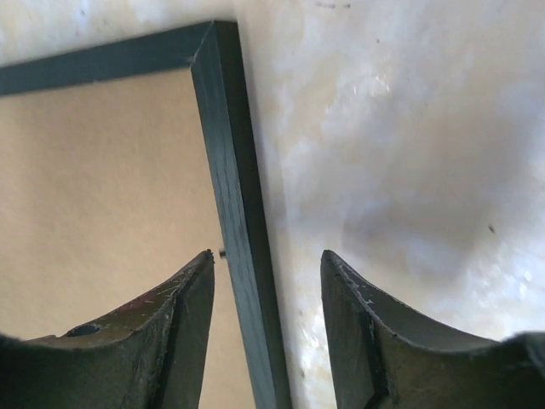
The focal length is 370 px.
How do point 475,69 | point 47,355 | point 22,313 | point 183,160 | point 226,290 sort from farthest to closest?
point 22,313 > point 226,290 > point 183,160 > point 475,69 > point 47,355

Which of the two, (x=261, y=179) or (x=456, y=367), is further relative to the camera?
(x=261, y=179)

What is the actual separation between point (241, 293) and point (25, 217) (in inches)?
7.29

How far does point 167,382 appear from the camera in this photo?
7.8cm

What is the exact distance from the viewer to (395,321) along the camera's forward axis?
0.078 m

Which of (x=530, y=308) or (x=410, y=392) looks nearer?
(x=410, y=392)

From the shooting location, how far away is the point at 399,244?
144mm

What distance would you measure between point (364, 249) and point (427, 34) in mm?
82

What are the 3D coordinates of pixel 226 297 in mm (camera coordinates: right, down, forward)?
(-25, 50, 197)

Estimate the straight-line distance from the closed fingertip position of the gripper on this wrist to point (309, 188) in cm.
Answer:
3.3

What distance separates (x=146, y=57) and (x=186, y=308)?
0.117m

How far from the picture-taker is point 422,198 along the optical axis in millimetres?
133

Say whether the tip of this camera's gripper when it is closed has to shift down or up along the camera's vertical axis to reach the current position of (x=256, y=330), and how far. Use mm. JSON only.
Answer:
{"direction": "down", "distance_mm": 43}

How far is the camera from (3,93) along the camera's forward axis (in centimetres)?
22.3

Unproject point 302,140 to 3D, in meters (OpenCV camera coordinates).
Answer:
(0.012, -0.026, 0.148)

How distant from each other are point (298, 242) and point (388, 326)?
0.095 meters

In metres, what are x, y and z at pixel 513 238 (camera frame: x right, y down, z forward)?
(0.082, 0.011, 0.123)

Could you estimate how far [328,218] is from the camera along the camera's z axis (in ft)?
0.508

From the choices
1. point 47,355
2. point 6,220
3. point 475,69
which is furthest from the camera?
point 6,220

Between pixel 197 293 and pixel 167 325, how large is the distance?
29 millimetres

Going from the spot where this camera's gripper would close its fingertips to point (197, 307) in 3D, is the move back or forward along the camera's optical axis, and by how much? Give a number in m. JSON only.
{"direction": "back", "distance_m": 0.040}

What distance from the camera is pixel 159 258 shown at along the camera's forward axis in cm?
20.5

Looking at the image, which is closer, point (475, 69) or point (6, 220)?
point (475, 69)

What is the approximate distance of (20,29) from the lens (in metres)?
0.206

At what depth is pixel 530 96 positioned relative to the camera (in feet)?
0.350

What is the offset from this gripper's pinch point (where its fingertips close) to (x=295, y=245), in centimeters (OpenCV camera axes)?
(1.2, -0.3, 1.9)

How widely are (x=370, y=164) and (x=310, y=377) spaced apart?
0.123m
